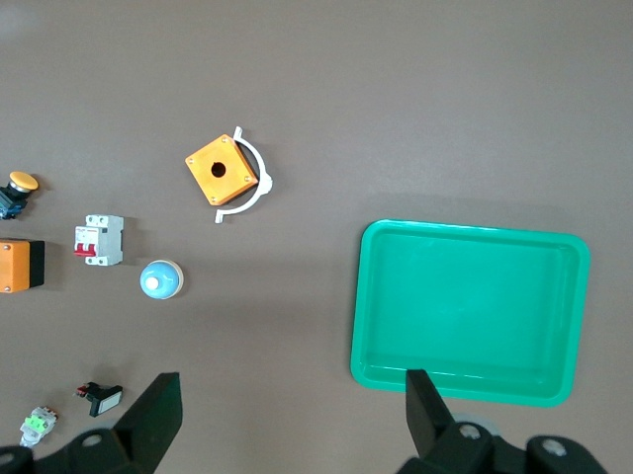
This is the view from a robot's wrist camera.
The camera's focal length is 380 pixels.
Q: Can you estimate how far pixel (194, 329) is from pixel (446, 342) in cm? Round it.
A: 41
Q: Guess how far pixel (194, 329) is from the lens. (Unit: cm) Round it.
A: 63
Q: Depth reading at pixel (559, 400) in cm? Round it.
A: 57
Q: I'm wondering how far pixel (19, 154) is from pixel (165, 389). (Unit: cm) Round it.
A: 69
